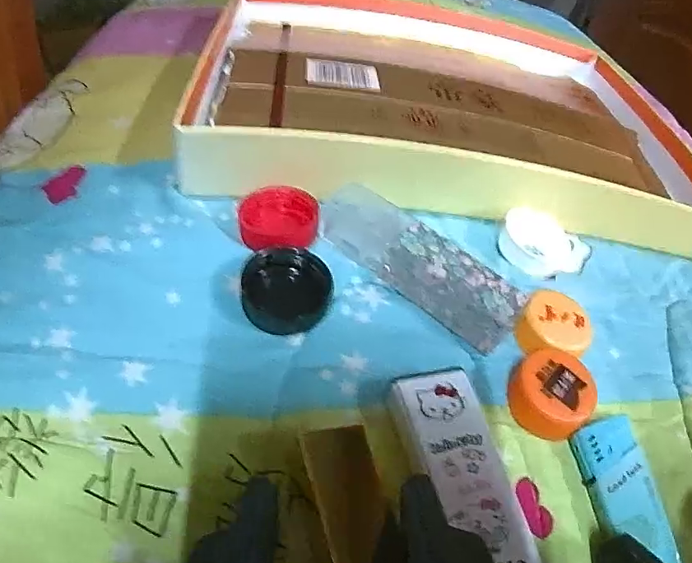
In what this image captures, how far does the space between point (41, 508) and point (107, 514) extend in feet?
0.064

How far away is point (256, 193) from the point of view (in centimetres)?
19.0

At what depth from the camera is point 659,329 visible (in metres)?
0.194

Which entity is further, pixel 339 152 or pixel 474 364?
pixel 339 152

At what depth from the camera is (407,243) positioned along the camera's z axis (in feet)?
0.572

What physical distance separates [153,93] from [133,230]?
0.388 ft

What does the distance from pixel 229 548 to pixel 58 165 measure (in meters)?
0.196

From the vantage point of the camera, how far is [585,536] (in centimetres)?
12.8

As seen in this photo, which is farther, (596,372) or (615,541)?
(596,372)

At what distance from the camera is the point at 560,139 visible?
28.6 cm

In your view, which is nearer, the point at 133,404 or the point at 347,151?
the point at 133,404

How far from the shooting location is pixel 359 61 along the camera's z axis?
29.9 cm

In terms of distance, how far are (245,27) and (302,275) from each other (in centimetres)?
26.5

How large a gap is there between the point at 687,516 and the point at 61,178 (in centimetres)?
28.7

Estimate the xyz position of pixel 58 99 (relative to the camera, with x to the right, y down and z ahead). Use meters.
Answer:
(-0.162, -0.111, 0.243)

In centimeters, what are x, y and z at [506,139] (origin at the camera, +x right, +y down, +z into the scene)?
(9.0, -8.3, 27.1)

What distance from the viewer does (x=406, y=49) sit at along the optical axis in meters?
0.345

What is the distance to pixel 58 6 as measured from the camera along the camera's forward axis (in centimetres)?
152.8

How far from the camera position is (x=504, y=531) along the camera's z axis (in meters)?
0.117

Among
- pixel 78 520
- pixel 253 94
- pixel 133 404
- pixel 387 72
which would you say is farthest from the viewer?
pixel 387 72

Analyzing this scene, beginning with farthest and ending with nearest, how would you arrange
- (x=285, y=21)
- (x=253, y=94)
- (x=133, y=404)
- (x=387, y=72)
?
(x=285, y=21)
(x=387, y=72)
(x=253, y=94)
(x=133, y=404)

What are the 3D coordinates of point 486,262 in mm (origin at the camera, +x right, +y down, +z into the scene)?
(57, -8, 200)
